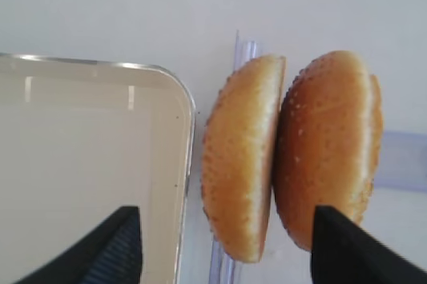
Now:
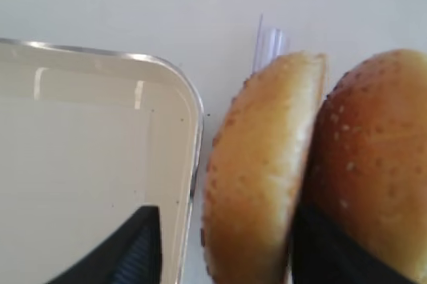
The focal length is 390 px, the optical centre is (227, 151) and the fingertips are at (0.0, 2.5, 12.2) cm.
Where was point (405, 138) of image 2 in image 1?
[335, 107]
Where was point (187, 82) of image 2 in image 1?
[180, 84]
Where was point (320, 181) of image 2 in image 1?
[282, 148]
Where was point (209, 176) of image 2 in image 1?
[205, 145]
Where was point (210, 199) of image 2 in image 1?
[207, 160]
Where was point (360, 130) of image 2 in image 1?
[307, 106]
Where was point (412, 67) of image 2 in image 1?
[341, 61]
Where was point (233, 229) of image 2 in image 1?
[226, 176]
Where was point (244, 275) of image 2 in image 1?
[234, 208]
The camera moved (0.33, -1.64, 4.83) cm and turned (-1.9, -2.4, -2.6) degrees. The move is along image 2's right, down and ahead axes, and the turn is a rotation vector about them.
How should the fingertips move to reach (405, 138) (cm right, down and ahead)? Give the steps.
In image 1: (335, 107)
Lens distortion: small
Without the rotation = (335, 107) rotated by (1.9, 2.4, 2.6) degrees = (356, 99)
Shift in x = 356 - 405 = -49 px
Pixels from centre = 356 - 227 = 129 px
Depth = (focal length · move right - pixels from centre · move ahead) / shift = (390 · 0.33 - 129 · 4.83) / (-49) = (128.7 - 623.07) / (-49) = -494.37 / (-49) = 10.1 cm
Right of the camera = (x - centre x) · depth / focal length = (405 - 227) · 10.1 / 390 = 4.6 cm
Down from the camera = (y - centre y) · depth / focal length = (138 - 151) · 10.1 / 390 = -0.3 cm
From the fingertips = (right, down, depth) - fingertips = (4.6, -0.3, 10.1) - (0.0, 2.5, 12.2) = (4.6, -2.8, -2.1) cm
Between the fingers? no
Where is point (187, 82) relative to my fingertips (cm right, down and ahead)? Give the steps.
In image 1: (180, 84)
Lens distortion: small
Without the rotation = (180, 84) rotated by (1.9, 2.4, 2.6) degrees = (200, 69)
Shift in x = 200 - 187 = 13 px
Pixels from centre = 200 - 227 = -27 px
Depth = (focal length · move right - pixels from centre · move ahead) / shift = (390 · 0.33 - (-27) · 4.83) / 13 = (128.7 - (-130.41)) / 13 = 259.11 / 13 = 19.9 cm
Right of the camera = (x - centre x) · depth / focal length = (187 - 227) · 19.9 / 390 = -2.0 cm
Down from the camera = (y - centre y) · depth / focal length = (82 - 151) · 19.9 / 390 = -3.5 cm
From the fingertips = (right, down, depth) - fingertips = (-2.0, -3.5, 19.9) - (0.0, 2.5, 12.2) = (-2.0, -6.0, 7.7) cm
Between the fingers? no
